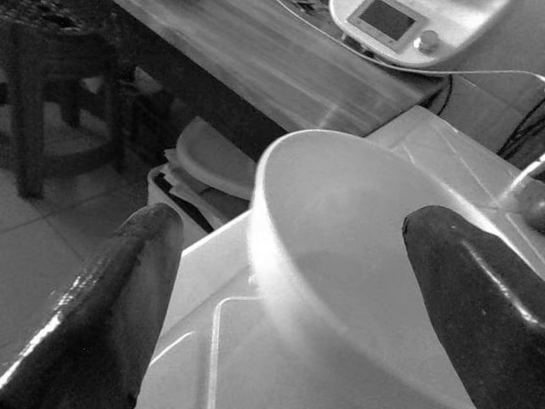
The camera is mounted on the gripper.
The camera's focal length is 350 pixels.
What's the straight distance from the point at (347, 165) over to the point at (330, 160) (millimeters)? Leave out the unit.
11
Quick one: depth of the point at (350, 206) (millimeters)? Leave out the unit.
195
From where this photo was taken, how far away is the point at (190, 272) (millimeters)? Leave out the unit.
179
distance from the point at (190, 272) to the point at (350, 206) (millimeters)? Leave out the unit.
95
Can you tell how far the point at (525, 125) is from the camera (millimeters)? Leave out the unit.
681
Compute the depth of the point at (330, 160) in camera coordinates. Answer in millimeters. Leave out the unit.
194
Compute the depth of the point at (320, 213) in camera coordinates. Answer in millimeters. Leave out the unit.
189
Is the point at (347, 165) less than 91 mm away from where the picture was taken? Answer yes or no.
no
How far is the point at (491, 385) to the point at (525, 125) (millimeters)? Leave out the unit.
791
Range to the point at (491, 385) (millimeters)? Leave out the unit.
65
